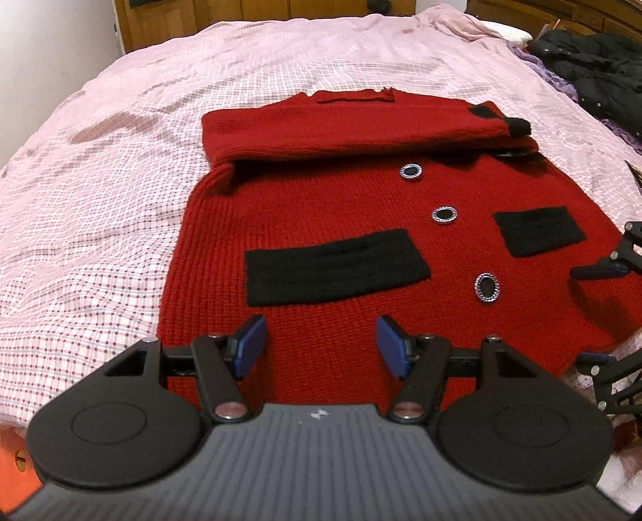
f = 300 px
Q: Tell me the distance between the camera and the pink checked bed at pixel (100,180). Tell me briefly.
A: Approximately 31.0 cm.
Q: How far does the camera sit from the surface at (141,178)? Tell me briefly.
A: Around 29.8 cm.
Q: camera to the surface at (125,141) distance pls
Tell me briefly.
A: About 37.1 cm.
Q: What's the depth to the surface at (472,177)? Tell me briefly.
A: 28.1 cm from the camera.
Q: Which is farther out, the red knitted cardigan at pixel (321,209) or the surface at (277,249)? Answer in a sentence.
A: That would be the red knitted cardigan at pixel (321,209).
